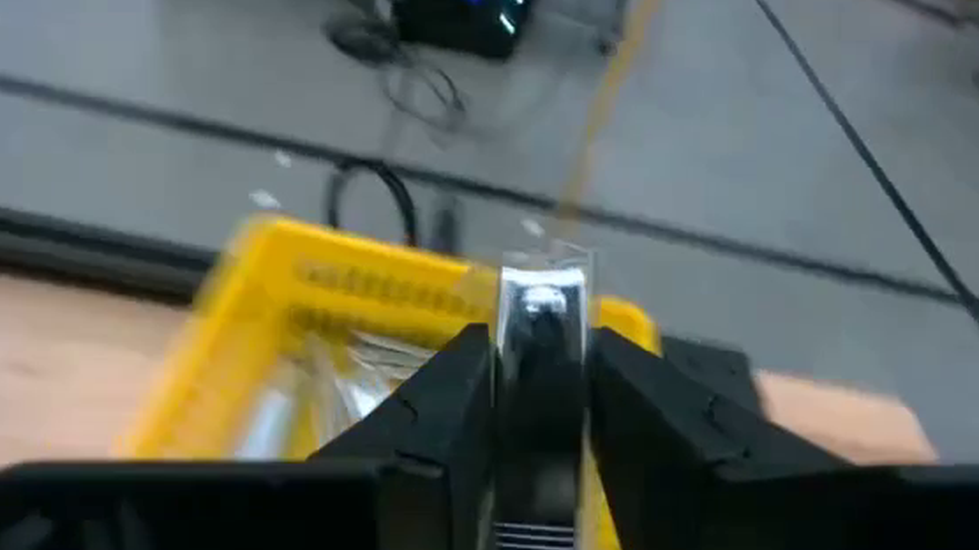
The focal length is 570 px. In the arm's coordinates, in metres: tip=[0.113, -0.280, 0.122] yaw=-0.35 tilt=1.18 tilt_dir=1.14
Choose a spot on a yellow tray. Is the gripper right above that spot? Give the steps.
Yellow tray: at (304, 279)
Going straight down, the gripper lands at: (532, 346)
Offset right in the picture ≈ -0.060 m
Offset up in the picture ≈ 0.074 m
Picture right, in the arm's axes = (cos(yaw), sin(yaw)) = (cos(-0.35), sin(-0.35)) = (0.939, -0.343)
Picture up, in the arm's axes = (-sin(yaw), cos(yaw)) = (0.343, 0.939)
Move = offset right · picture right + offset up · picture up = -0.060 · (0.939, -0.343) + 0.074 · (0.343, 0.939) = (-0.031, 0.090) m
Goal = tip + move = (0.113, -0.280) + (-0.031, 0.090) = (0.082, -0.190) m
Length of the move = √((-0.031)² + 0.090²) = 0.095 m
Lined up (within 0.02 m)? 0.095 ≥ 0.02, so no
